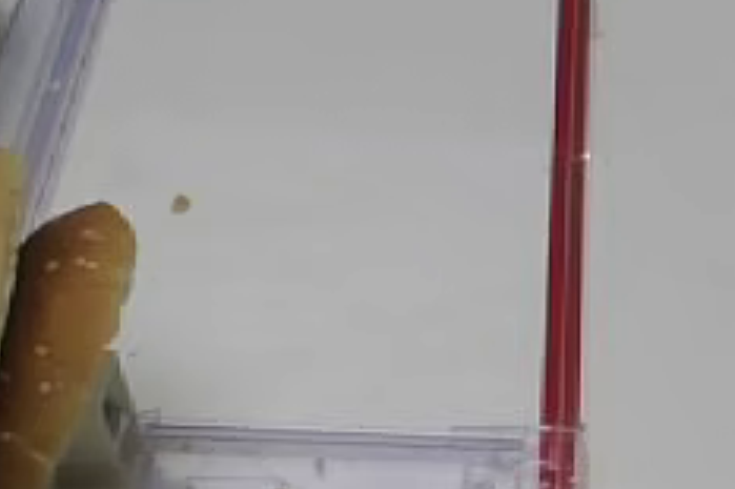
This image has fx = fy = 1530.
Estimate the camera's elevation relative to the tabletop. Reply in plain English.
It's 13.3 inches up.
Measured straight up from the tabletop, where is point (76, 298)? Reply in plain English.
Its height is 3.2 inches.
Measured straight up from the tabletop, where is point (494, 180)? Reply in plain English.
It's 0.0 inches up.
